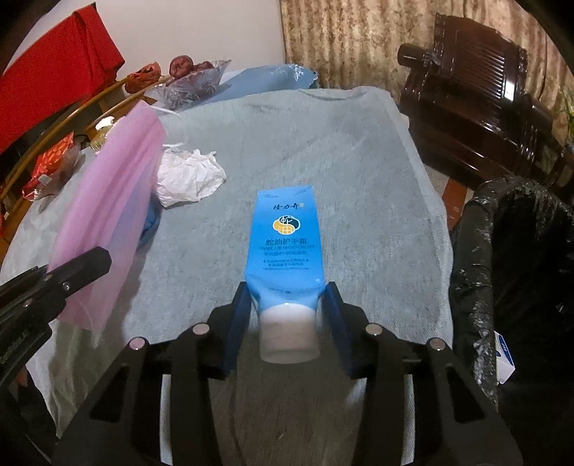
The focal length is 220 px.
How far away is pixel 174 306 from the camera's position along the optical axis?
0.134 m

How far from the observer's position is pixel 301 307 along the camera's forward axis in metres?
0.110

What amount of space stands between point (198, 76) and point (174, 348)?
23.03 inches

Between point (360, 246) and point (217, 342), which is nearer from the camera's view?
point (217, 342)

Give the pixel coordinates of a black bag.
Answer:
(517, 272)

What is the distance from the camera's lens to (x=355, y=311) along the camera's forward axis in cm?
9.1

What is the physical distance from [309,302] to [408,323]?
0.188 ft

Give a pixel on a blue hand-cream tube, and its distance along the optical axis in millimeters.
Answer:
(287,244), 137 millimeters

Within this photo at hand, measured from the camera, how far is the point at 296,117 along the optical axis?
27.8cm

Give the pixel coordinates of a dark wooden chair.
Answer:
(477, 89)

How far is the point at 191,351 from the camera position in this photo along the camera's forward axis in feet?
0.209

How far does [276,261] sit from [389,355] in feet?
0.270

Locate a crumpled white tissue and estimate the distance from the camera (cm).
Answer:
(189, 176), 18.6 cm

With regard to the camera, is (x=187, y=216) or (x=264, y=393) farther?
(x=187, y=216)

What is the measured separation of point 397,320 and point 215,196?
180 mm

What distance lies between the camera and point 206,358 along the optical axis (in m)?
0.064

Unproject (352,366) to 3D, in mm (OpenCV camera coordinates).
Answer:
(22, 45, 63)

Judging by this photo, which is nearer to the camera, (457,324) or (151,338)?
(457,324)

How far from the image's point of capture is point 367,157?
191 millimetres

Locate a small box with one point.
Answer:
[504,354]

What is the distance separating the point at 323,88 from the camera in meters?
1.872

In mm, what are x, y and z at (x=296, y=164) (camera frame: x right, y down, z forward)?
(9, -71, 212)
